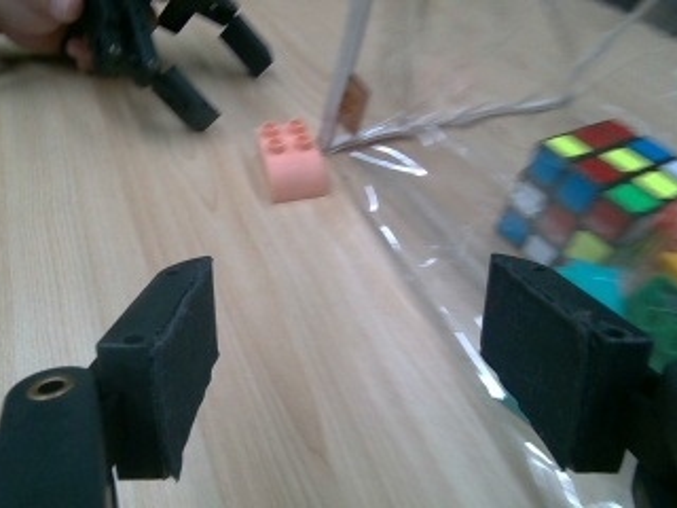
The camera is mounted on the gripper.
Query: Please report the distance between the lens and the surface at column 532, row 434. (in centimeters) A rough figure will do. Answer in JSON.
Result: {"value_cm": 19}
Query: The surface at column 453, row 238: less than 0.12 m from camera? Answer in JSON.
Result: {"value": false}
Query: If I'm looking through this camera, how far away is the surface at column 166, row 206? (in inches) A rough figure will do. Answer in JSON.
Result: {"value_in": 10}
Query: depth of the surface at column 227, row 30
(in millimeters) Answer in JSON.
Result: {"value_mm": 330}
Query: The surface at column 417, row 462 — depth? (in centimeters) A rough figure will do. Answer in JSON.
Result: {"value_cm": 17}
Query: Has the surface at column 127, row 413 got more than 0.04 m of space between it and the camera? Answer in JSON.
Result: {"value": true}
